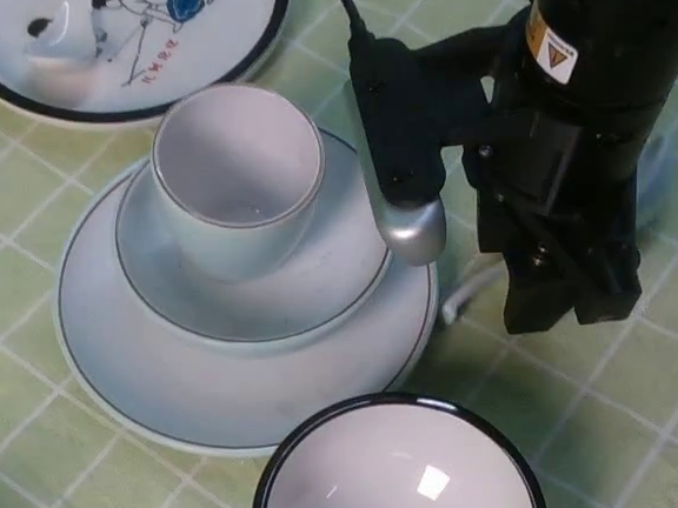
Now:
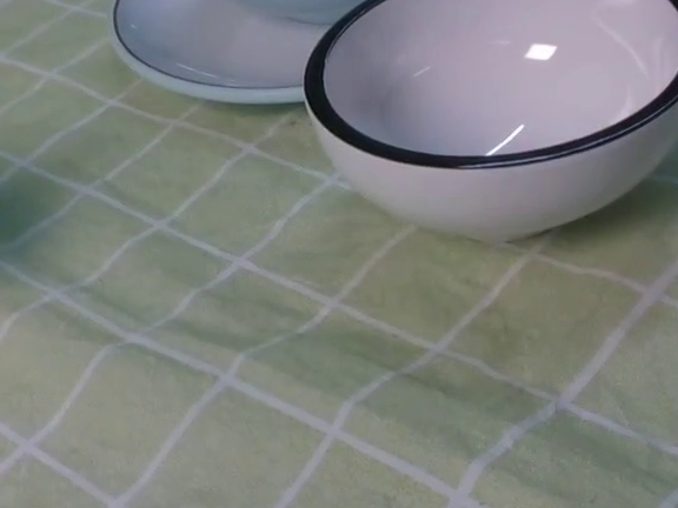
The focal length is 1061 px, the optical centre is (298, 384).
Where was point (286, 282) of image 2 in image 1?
out of view
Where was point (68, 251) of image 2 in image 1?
out of view
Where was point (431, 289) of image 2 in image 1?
out of view
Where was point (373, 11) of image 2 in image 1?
[302, 445]
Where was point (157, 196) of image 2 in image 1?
out of view
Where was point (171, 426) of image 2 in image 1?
out of view
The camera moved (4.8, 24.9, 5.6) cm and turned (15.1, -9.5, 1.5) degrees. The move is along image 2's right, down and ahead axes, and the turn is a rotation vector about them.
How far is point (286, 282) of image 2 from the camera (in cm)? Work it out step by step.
Same point in image 1: out of view, so can't triangulate
Depth by eye ≈ 33.3 cm
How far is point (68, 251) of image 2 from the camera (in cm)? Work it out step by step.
Same point in image 1: out of view, so can't triangulate
Depth by eye ≈ 36.5 cm
